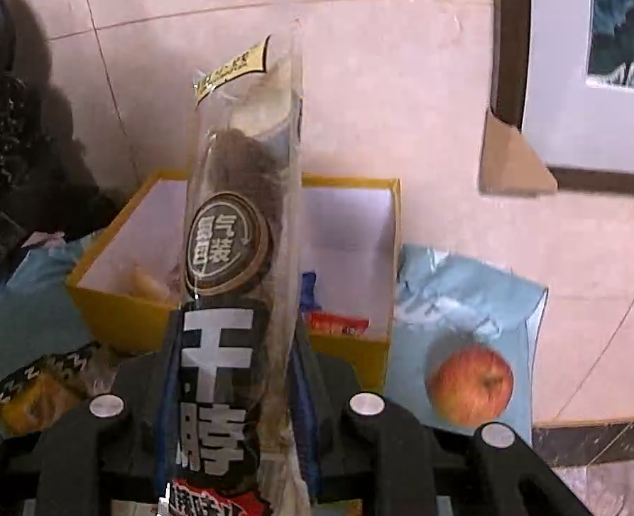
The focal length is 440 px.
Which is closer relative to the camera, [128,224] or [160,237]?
[128,224]

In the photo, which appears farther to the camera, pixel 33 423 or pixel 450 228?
pixel 450 228

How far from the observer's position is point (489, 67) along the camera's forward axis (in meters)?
0.409

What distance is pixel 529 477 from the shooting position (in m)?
0.063

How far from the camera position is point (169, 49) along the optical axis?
0.453 metres

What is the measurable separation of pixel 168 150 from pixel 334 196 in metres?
0.233

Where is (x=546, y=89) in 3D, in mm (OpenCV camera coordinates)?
(241, -159, 377)

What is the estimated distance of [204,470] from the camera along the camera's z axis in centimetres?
9.6

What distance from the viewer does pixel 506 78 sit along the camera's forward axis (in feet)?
1.246

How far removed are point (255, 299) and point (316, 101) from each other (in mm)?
413

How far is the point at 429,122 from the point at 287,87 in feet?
1.283

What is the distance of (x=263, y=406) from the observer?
102mm

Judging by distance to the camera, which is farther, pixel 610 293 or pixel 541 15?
pixel 610 293

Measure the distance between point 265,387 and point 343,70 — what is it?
0.415 meters

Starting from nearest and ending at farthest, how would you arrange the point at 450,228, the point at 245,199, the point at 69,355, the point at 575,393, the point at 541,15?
the point at 245,199
the point at 541,15
the point at 69,355
the point at 450,228
the point at 575,393

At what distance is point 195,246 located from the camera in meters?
0.113

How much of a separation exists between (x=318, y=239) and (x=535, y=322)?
30.2cm

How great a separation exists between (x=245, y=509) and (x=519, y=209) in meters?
0.522

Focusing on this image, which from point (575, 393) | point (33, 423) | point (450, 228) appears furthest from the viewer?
point (575, 393)

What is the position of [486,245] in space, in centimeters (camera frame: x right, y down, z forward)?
(23.3, -1.2, 56.5)

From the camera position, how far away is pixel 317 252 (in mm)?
580

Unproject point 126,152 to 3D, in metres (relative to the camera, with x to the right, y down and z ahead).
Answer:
(-0.271, -0.149, 0.567)

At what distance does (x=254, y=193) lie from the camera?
0.110 m
